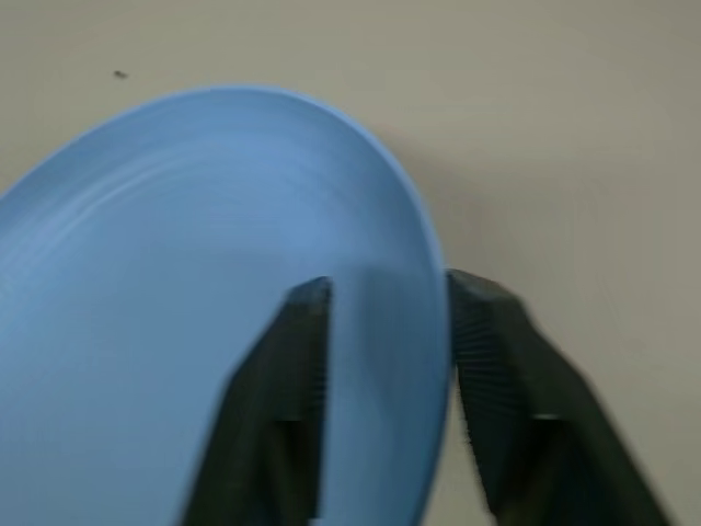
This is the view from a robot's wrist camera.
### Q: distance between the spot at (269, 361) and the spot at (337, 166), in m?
about 0.076m

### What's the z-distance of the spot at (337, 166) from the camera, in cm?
about 12.9cm

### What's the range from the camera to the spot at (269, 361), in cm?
about 6.9cm

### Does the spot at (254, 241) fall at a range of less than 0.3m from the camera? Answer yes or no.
yes

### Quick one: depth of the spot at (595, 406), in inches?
about 2.5in

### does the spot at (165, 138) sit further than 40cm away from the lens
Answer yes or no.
no

